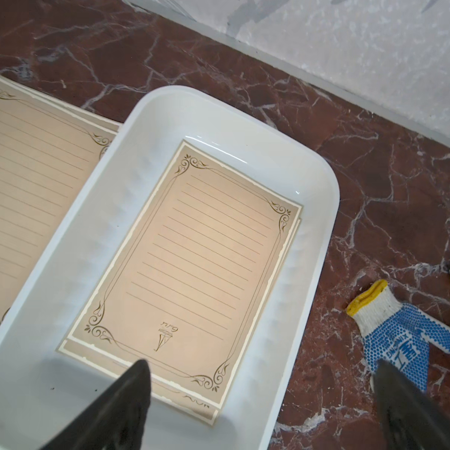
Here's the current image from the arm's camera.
Measured against the claw, the blue-dotted glove seen at <397, 329> lies right.
